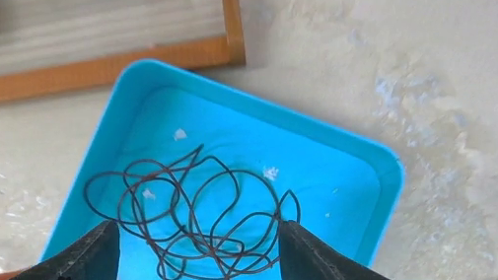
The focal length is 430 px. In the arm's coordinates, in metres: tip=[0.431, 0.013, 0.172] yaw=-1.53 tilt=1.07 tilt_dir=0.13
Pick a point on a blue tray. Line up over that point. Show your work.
Blue tray: at (358, 178)
Spot straight below the gripper: (236, 242)
Offset right in the picture ≈ 0.085 m
Offset up in the picture ≈ 0.044 m
Picture right, in the arm's axes = (cos(yaw), sin(yaw)) = (cos(-1.53), sin(-1.53)) = (0.041, -0.999)
Picture up, in the arm's axes = (-sin(yaw), cos(yaw)) = (0.999, 0.041)
Move = offset right × picture right + offset up × picture up = 0.085 × (0.041, -0.999) + 0.044 × (0.999, 0.041) = (0.047, -0.083) m
New position = tip + move = (0.431, 0.013) + (0.047, -0.083) = (0.478, -0.070) m
Distance to move = √(0.047² + (-0.083)²) = 0.095 m
Lined up before moving (within 0.02 m)? 0.095 ≥ 0.02, so no
